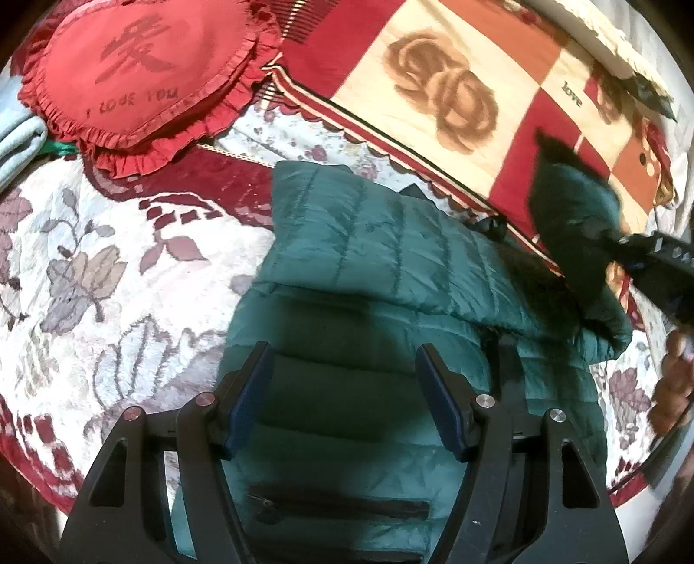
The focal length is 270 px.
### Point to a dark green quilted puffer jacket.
(373, 269)

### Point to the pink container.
not in view

